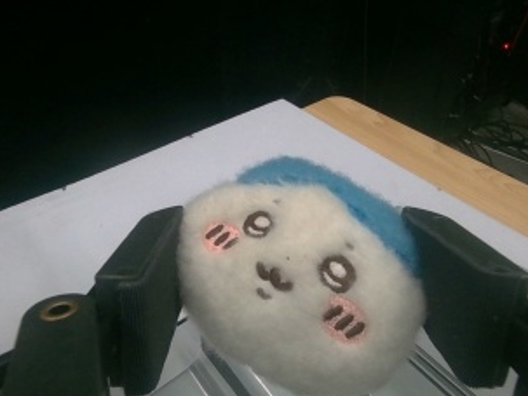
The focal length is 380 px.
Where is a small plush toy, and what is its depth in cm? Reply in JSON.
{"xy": [304, 300], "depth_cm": 7.1}
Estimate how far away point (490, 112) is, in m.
1.903
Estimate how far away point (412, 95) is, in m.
1.401
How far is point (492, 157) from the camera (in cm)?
163.9
